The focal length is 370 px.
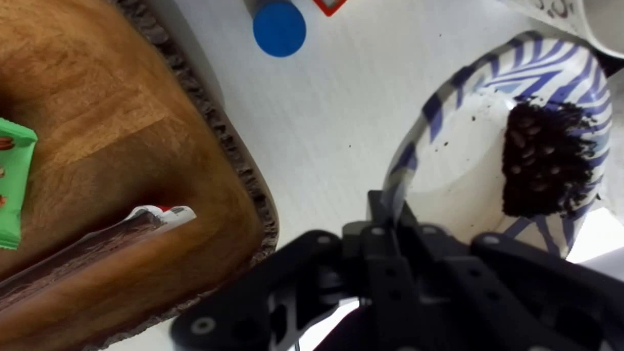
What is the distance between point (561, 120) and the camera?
180 mm

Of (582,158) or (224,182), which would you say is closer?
(582,158)

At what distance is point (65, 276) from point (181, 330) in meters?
0.300

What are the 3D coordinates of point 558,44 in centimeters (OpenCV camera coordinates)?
(9.5, -5.1, 14.4)

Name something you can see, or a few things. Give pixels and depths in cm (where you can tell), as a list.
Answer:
- bowl [456,183]
- beans [539,175]: 19.7 cm

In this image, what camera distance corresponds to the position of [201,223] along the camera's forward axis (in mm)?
310

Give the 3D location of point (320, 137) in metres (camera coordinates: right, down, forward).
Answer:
(0.007, -0.031, 0.310)

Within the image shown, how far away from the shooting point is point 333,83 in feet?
0.950

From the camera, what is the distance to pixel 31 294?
32.1cm

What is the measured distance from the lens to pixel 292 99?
29.1 centimetres

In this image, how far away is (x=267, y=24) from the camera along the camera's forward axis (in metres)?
0.208

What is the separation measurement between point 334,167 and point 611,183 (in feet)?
0.765

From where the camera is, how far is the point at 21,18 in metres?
0.221

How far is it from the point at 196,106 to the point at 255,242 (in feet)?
0.362

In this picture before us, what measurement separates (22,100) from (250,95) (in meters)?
0.150

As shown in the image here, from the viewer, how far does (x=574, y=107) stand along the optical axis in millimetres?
172

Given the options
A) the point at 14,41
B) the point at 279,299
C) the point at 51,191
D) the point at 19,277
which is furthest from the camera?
the point at 19,277

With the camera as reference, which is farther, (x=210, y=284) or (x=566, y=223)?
(x=210, y=284)
